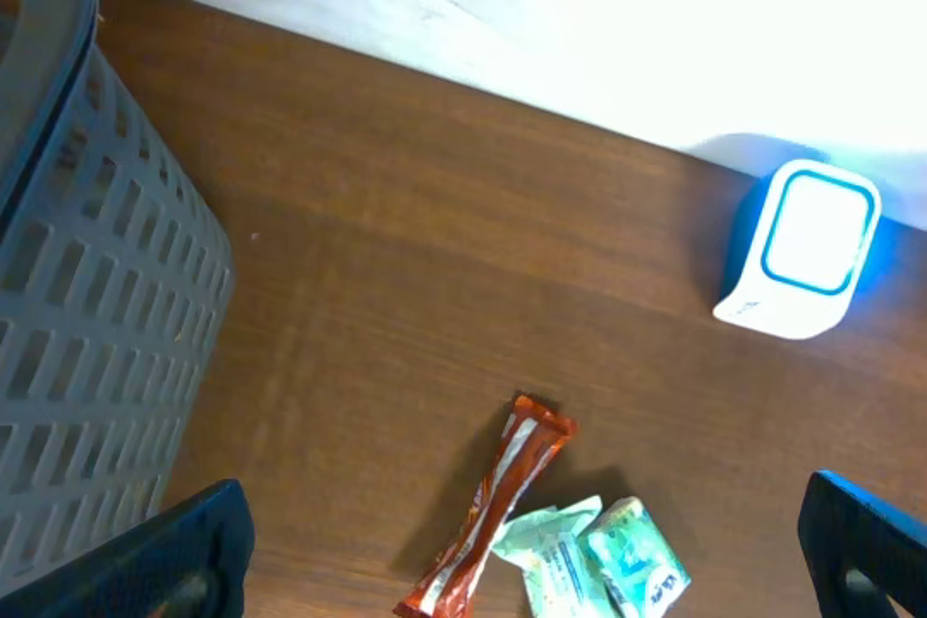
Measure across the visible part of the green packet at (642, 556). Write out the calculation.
True span ≈ 5.2 cm
Edges: (604, 581), (665, 542)
Span in the image = √((665 − 604)² + (581 − 542)²) = 72 px
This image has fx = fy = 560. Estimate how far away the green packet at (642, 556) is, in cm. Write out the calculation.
Depth = focal length × true span ÷ span in the image = 560 × 5.2 ÷ 72 = 40.4 cm
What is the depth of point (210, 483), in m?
0.403
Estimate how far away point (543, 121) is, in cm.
50.1
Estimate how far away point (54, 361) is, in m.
0.228
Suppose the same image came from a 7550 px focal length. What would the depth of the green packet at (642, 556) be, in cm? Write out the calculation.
Depth = focal length × true span ÷ span in the image = 7550 × 5.2 ÷ 72 = 545.3 cm
